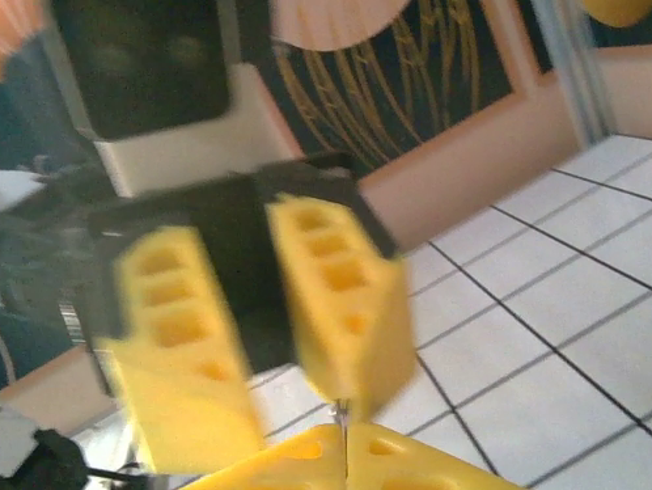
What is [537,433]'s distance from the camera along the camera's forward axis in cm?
37.3

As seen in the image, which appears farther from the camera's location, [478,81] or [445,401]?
[478,81]

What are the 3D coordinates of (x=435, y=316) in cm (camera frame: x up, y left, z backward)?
(-7.8, -12.0, -56.3)

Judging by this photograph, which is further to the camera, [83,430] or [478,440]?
[83,430]

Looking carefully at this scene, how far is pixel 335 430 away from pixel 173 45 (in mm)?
107

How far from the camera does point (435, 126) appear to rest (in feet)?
2.395

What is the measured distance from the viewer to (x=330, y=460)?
2.93 inches

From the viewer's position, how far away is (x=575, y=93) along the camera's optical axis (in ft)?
2.412

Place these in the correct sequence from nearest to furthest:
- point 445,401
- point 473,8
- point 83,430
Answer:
point 445,401
point 473,8
point 83,430

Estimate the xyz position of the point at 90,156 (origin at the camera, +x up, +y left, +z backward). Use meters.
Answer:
(0.037, 0.098, -0.218)

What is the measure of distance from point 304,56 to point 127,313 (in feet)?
2.035

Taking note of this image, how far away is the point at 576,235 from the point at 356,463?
0.555m

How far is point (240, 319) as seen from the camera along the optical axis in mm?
166

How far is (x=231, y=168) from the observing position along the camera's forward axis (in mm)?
167

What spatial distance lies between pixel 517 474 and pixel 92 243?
332 mm

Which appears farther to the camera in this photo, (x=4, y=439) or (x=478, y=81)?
(x=478, y=81)

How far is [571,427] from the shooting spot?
14.24 inches

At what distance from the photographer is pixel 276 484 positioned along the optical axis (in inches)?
2.72

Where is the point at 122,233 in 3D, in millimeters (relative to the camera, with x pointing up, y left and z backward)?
(3, 55, -141)

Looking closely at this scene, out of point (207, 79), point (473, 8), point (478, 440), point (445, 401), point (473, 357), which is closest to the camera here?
point (207, 79)

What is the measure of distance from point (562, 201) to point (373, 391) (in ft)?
1.986

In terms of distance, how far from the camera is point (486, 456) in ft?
1.242

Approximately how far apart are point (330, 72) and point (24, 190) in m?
0.482
